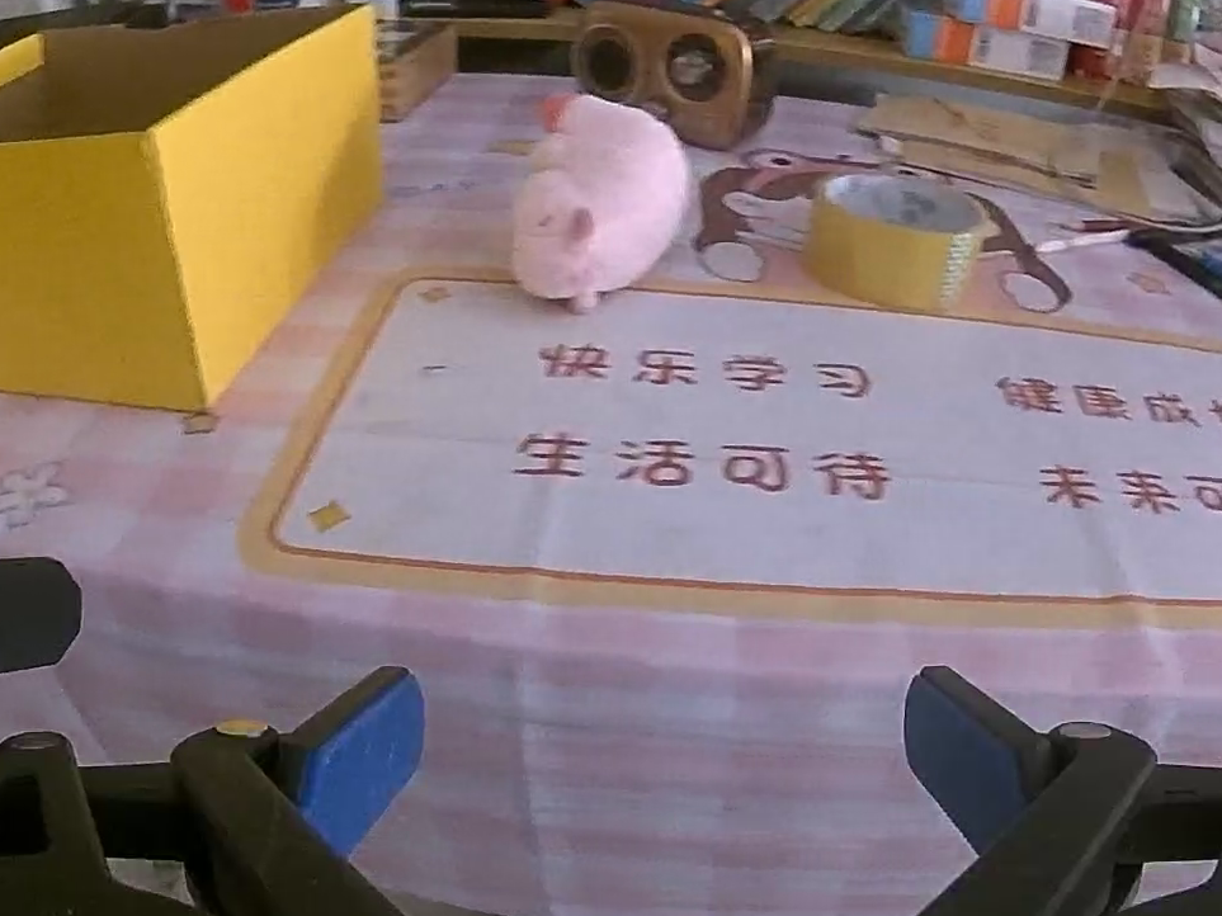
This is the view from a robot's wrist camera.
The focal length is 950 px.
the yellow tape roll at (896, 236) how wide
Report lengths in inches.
~3.3 inches.

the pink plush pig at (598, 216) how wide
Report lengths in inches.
~2.9 inches.

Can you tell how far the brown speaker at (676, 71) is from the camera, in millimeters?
~578 millimeters.

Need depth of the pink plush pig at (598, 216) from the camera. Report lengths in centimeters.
~38.9 centimeters.

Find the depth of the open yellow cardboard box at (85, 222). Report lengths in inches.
~11.4 inches.

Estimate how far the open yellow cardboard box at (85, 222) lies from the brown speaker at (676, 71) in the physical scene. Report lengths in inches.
~15.6 inches.

